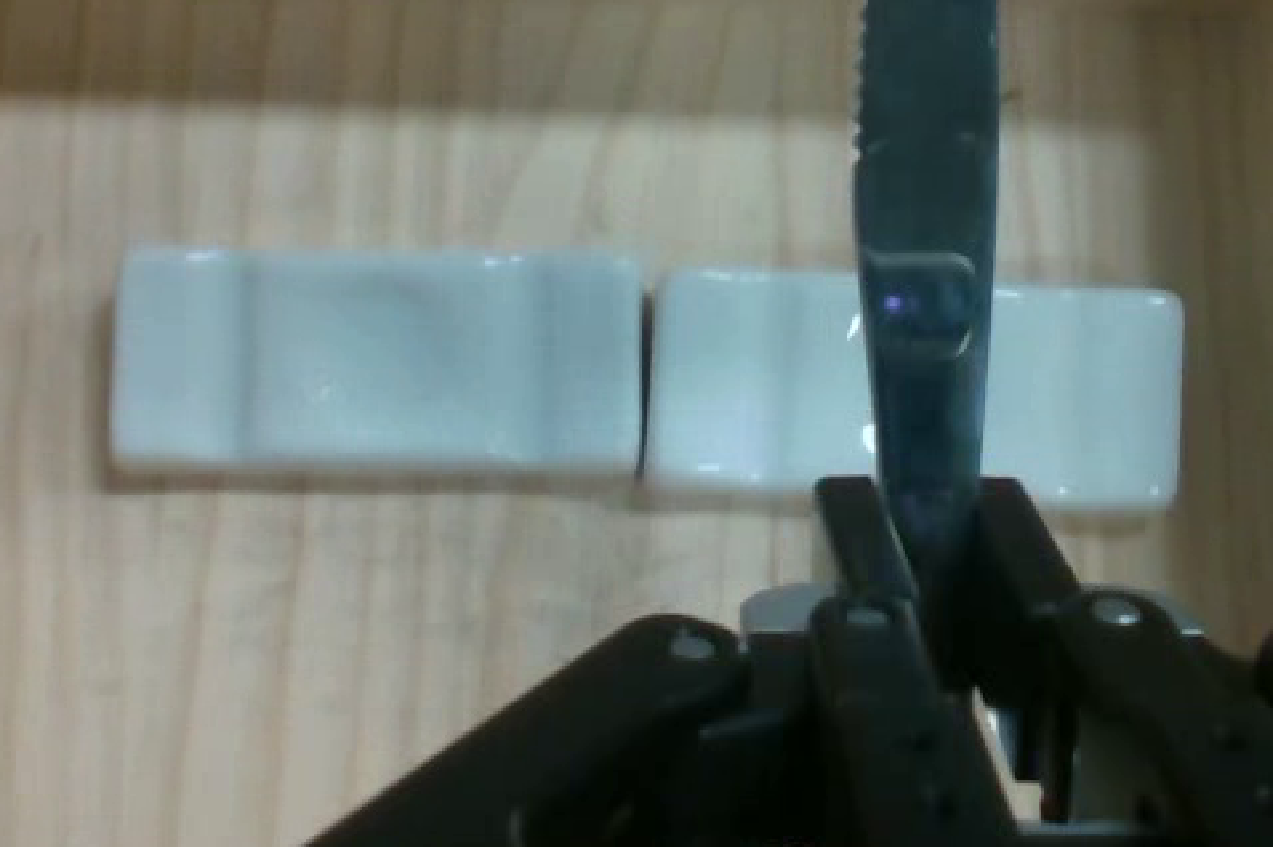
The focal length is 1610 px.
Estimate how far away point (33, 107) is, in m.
0.360
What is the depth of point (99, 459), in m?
0.340
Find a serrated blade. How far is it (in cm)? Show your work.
Position in the image: (930, 14)
Endpoints: (857, 111), (996, 115)
Apparent size = √((996 − 857)² + (115 − 111)²) = 139 px
Actual size ≈ 1.4 cm
Depth = focal length × actual size / apparent size = 1610 × 1.4 / 139 = 16.2 cm
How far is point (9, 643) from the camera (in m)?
0.330
